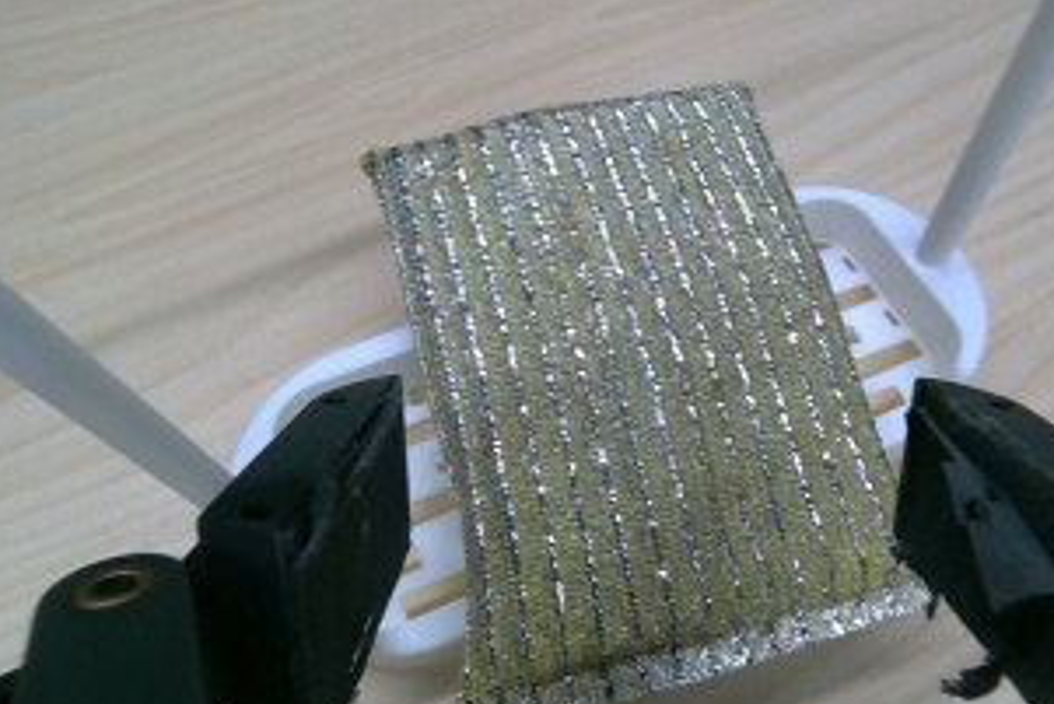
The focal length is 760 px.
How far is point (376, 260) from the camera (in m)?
0.209
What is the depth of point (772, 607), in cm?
13.5
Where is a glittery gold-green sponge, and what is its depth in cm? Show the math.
Pixel: (656, 432)
Edges: (554, 109), (696, 677)
Size in pixels = √((696 - 554)² + (677 - 109)²) = 585 px
Actual size ≈ 12.0 cm
Depth = focal length × actual size / size in pixels = 760 × 12.0 / 585 = 15.6 cm
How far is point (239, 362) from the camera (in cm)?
19.6
